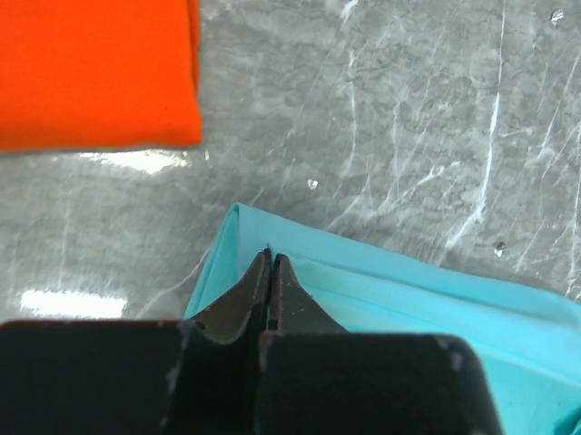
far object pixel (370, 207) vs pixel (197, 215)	pixel (370, 207)
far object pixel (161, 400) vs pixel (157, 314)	pixel (157, 314)
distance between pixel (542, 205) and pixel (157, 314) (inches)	12.6
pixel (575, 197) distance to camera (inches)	12.5
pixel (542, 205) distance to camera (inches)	12.0
